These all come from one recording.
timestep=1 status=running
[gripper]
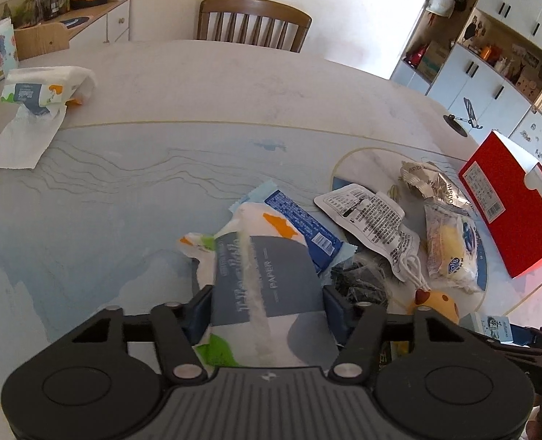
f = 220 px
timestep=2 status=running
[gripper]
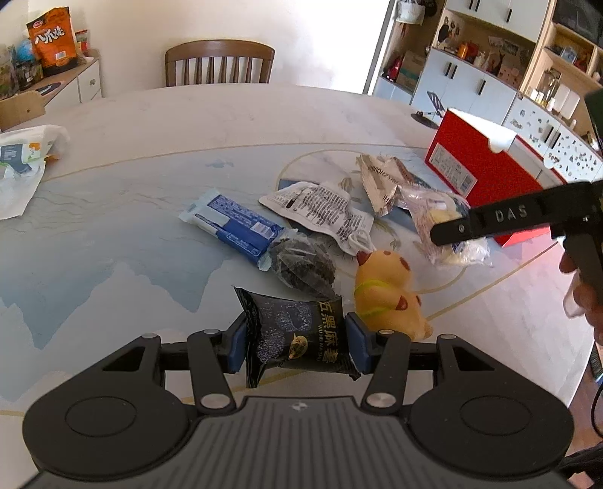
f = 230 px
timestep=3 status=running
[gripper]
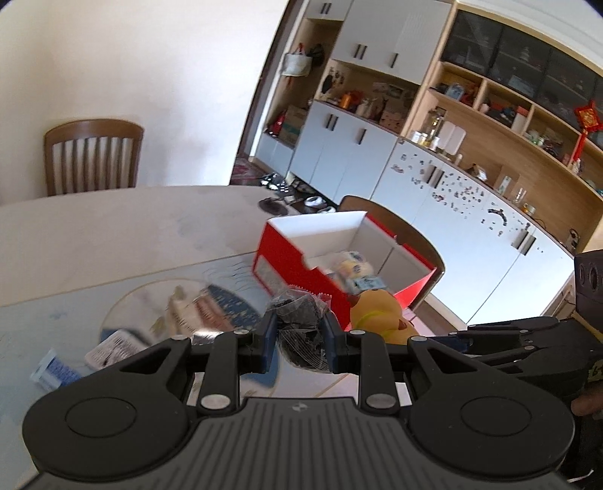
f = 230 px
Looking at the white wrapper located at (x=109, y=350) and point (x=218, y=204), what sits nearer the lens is the white wrapper located at (x=109, y=350).
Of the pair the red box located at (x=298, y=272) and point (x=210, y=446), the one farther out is the red box located at (x=298, y=272).
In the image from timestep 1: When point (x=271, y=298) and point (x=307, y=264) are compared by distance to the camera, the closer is point (x=271, y=298).
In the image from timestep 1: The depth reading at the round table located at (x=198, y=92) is 271 millimetres.
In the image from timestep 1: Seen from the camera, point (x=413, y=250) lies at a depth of 212 millimetres.
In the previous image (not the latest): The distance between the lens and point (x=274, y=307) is 119 millimetres.
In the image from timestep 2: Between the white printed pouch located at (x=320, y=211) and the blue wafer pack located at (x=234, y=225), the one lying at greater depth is the white printed pouch.
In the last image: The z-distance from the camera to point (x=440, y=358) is 73 millimetres.
